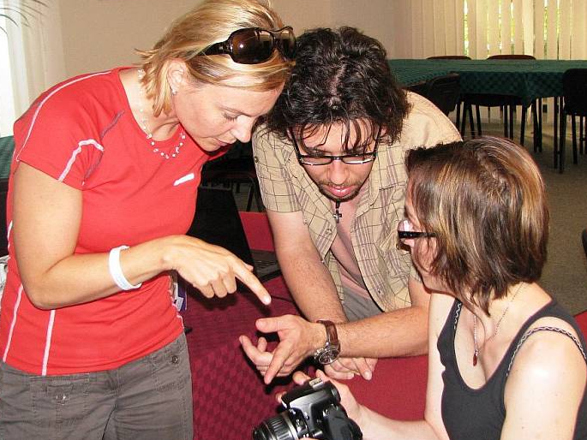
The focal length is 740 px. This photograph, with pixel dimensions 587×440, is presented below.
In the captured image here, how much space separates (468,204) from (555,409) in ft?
1.22

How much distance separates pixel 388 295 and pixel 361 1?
7.76 metres

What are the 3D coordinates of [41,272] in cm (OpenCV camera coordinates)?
(-42, 9, 125)

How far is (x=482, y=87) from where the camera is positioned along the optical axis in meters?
6.79

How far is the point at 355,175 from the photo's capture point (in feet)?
5.70

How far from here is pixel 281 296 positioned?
7.05ft

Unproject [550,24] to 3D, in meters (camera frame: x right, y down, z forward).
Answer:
(2.96, -2.25, 8.57)

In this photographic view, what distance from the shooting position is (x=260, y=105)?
1390 millimetres

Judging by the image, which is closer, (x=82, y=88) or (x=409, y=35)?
(x=82, y=88)

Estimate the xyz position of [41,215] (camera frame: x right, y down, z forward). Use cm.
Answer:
(-41, -1, 122)

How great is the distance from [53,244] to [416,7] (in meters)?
8.70

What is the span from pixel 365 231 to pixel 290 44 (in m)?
0.65

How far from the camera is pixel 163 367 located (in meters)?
1.54

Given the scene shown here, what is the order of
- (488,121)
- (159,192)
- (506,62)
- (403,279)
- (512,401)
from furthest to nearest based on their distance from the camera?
(488,121), (506,62), (403,279), (159,192), (512,401)

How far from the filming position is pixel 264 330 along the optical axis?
1527 millimetres

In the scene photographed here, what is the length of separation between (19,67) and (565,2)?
5878 millimetres

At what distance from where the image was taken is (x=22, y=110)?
6610 mm

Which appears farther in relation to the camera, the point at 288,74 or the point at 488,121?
the point at 488,121

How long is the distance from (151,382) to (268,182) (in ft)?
2.24

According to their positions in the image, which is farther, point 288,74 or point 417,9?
point 417,9

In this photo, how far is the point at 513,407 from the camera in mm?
1215

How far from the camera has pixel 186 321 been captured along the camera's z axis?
201 centimetres

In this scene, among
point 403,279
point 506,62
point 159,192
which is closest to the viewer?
point 159,192
